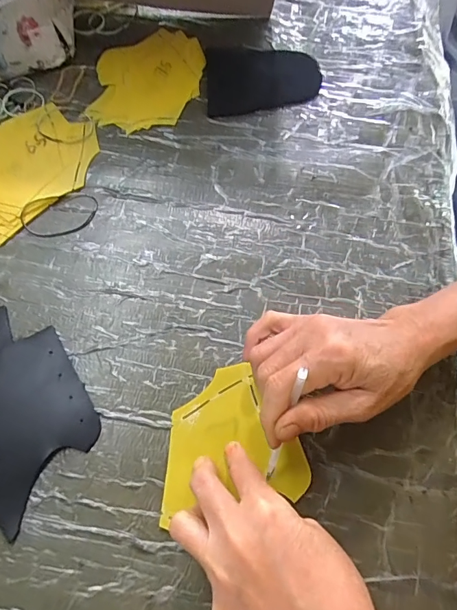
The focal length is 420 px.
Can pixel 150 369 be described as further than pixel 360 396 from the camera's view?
Yes

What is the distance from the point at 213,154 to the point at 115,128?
0.349 ft

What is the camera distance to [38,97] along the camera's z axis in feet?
1.453

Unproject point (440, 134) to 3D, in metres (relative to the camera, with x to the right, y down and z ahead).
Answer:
(0.216, -0.174, 0.425)

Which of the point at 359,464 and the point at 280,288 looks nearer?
the point at 359,464

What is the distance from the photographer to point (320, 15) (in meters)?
0.495

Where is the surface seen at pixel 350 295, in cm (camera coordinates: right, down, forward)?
(10.7, -0.9, 36.4)

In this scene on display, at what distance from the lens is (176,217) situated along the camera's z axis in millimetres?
393

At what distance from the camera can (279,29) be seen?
0.484 meters

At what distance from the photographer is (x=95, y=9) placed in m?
0.499

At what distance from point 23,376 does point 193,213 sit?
0.204m

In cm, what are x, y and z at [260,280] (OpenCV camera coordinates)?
(2.8, -2.2, 36.9)

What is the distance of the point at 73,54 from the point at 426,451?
52.5cm

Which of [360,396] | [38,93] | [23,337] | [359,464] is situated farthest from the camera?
[38,93]

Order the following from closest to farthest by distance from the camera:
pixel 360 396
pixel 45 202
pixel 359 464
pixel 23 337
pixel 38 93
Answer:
pixel 360 396
pixel 359 464
pixel 23 337
pixel 45 202
pixel 38 93

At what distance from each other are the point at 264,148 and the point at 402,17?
0.825ft

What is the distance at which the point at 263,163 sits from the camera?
1.357 ft

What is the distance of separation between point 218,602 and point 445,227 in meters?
0.351

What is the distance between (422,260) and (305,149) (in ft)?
0.525

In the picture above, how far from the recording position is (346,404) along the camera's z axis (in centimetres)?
25.4

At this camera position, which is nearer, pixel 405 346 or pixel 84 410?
pixel 405 346

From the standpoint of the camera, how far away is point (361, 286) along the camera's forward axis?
0.366 metres

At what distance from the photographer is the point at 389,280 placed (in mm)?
367
